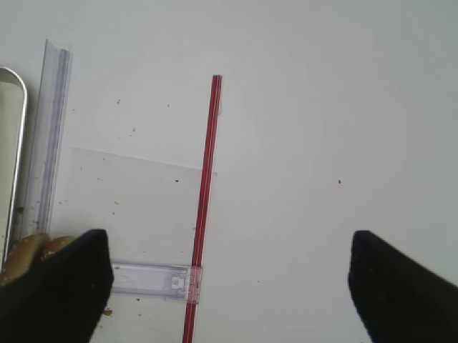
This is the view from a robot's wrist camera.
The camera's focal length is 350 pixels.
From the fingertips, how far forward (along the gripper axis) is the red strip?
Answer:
24.0 cm
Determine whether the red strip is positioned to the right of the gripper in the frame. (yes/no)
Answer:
no
